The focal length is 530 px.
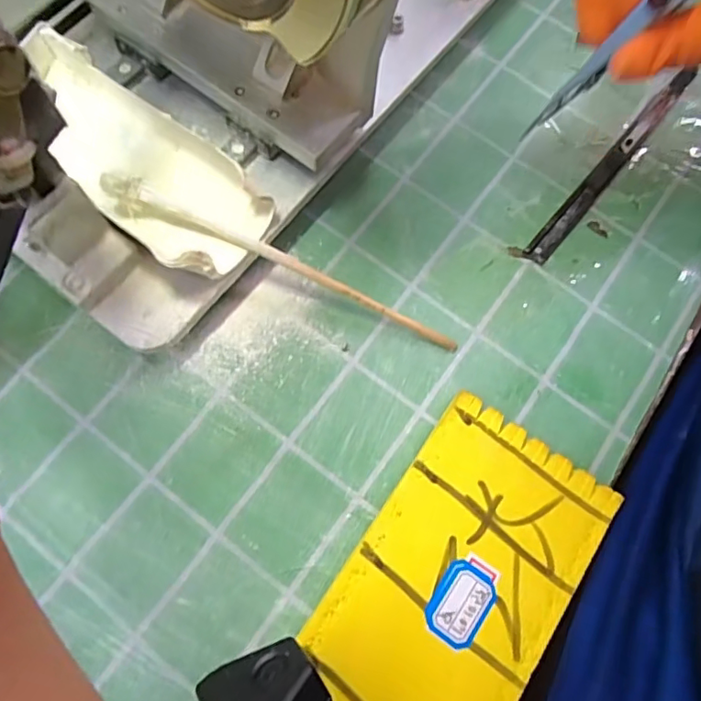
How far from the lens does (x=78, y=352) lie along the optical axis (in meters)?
0.243

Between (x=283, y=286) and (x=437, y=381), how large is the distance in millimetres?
86

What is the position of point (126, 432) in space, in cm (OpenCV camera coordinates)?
(-9.9, 3.6, 23.4)

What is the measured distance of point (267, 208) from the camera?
0.235m

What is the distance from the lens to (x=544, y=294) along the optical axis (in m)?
0.262

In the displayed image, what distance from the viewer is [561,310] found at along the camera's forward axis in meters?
0.260

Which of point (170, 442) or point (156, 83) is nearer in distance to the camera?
point (170, 442)

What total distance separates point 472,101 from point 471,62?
2.7 cm

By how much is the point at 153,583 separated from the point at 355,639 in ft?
0.273

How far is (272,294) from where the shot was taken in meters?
0.256

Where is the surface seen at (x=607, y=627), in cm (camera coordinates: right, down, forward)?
(14.1, 15.1, 29.0)

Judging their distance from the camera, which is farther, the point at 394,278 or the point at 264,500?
the point at 394,278

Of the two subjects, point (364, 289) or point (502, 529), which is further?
point (364, 289)

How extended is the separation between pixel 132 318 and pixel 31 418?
2.53 inches

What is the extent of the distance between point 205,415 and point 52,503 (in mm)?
71

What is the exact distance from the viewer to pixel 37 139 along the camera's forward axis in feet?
0.493

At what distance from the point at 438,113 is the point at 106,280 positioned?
19.4 cm

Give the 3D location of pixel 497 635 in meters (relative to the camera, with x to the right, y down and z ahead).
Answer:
(0.057, 0.110, 0.205)

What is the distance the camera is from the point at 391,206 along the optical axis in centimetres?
27.2

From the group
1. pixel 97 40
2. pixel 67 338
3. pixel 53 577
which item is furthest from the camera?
pixel 97 40

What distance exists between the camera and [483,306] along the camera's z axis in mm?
259

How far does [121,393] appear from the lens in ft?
0.783

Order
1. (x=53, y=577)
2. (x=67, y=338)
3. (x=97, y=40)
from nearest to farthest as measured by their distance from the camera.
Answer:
(x=53, y=577) < (x=67, y=338) < (x=97, y=40)
